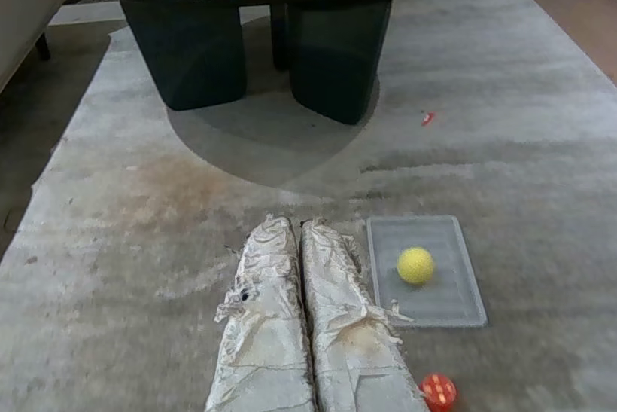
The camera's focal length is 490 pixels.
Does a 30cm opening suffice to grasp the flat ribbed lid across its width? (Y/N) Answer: Y
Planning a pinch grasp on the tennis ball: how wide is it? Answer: 6.5cm
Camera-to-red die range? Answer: 70.6cm
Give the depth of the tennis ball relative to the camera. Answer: 86.1cm
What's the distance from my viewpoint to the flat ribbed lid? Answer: 85.8cm
